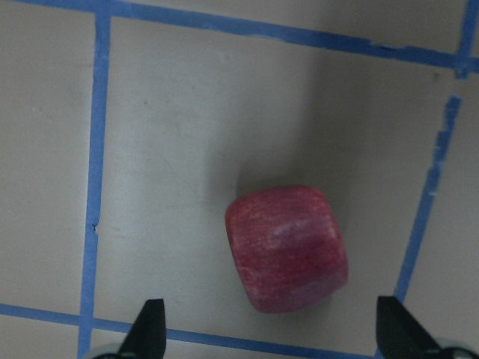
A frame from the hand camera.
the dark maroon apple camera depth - 197 millimetres
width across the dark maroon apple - 66 millimetres
